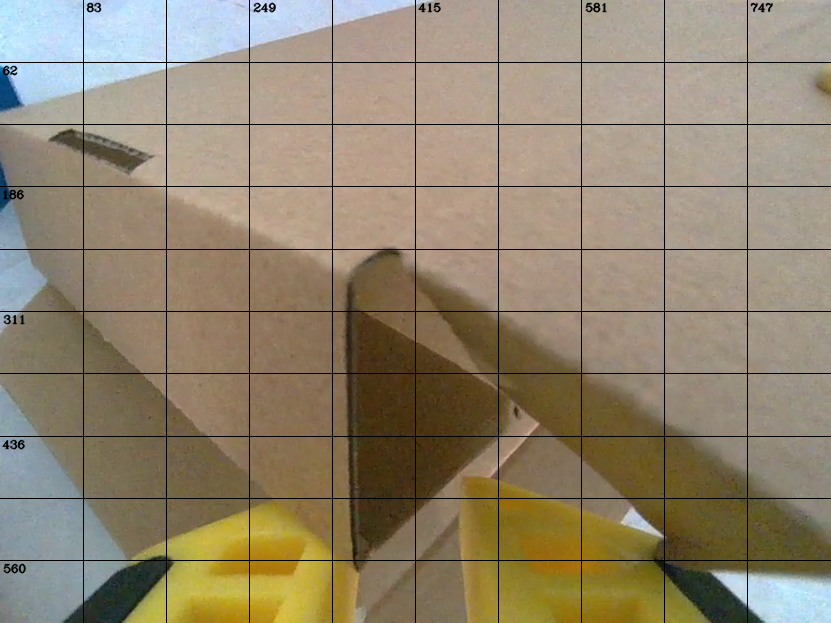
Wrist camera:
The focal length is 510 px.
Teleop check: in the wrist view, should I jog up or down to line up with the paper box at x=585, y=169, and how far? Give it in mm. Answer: 61 millimetres up
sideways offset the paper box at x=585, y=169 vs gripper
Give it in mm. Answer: 20 millimetres to the right
